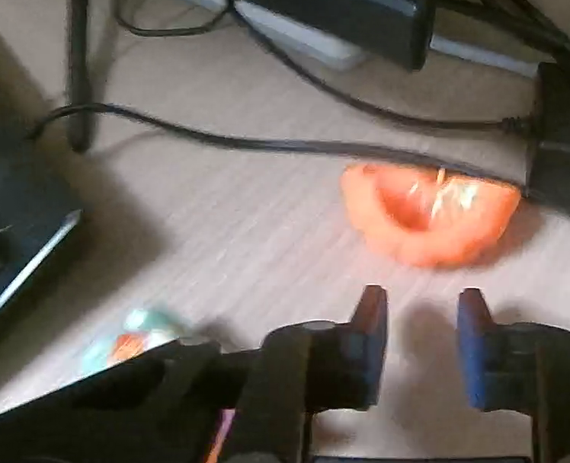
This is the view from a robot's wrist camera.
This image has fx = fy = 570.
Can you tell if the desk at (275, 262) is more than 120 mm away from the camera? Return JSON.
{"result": true}

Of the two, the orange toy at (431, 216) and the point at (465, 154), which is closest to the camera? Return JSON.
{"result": "orange toy at (431, 216)"}

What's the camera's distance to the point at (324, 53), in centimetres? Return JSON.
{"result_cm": 26.1}

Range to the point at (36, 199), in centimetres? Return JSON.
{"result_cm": 19.2}

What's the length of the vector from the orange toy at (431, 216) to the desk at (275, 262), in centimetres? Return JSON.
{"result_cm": 5.9}

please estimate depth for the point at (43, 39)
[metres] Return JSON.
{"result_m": 0.333}

